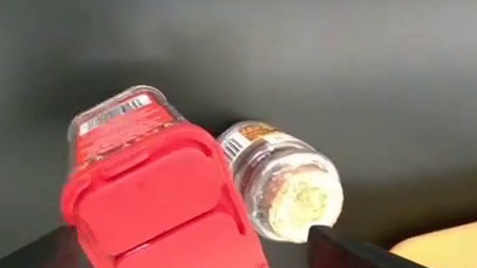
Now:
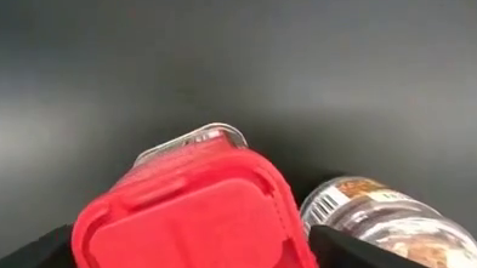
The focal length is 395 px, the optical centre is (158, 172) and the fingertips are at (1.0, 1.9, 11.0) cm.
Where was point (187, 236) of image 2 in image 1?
[154, 193]
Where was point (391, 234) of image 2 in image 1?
[282, 168]
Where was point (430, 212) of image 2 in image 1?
[306, 148]
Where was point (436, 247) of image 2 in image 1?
[311, 174]
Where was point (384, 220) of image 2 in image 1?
[277, 157]
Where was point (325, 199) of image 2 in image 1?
[232, 143]
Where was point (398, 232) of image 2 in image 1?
[287, 165]
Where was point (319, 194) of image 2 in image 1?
[226, 138]
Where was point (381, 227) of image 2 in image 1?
[275, 163]
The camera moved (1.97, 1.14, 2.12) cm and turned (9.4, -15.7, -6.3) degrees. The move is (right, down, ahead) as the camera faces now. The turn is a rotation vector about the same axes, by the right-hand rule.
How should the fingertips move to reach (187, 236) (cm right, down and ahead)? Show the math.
Match in image 1: (154, 193)
Lens distortion: small
Corrected for the turn = (154, 193) rotated by (-9.4, 15.7, 6.3) degrees = (260, 267)
Parallax in x = 260 - 187 = 73 px
Pixels from centre = 260 - 158 = 102 px
Depth = (focal length * move right - pixels from centre * move ahead) / parallax = (395 * 1.97 - 102 * 2.12) / 73 = (778.15 - 216.24) / 73 = 561.91 / 73 = 7.7 cm
Right of the camera = (x - centre x) * depth / focal length = (187 - 158) * 7.7 / 395 = 0.6 cm
Down from the camera = (y - centre y) * depth / focal length = (236 - 172) * 7.7 / 395 = 1.2 cm
Offset = (right, down, depth) - fingertips = (0.6, 1.2, 7.7) - (1.0, 1.9, 11.0) = (-0.4, -0.7, -3.3) cm
Would the fingertips close on that exact spot? maybe
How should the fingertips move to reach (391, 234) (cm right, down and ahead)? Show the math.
Match in image 1: (282, 168)
Lens distortion: small
Corrected for the turn = (282, 168) rotated by (-9.4, 15.7, 6.3) degrees = (415, 260)
Parallax in y = 260 - 234 = 26 px
Pixels from centre = 260 - 172 = 88 px
Depth = (focal length * move down - pixels from centre * move ahead) / parallax = (395 * 1.14 - 88 * 2.12) / 26 = (450.3 - 186.56) / 26 = 263.74 / 26 = 10.1 cm
Right of the camera = (x - centre x) * depth / focal length = (391 - 158) * 10.1 / 395 = 6.0 cm
Down from the camera = (y - centre y) * depth / focal length = (234 - 172) * 10.1 / 395 = 1.6 cm
Offset = (right, down, depth) - fingertips = (6.0, 1.6, 10.1) - (1.0, 1.9, 11.0) = (5.0, -0.3, -0.9) cm
Would the fingertips close on that exact spot? no
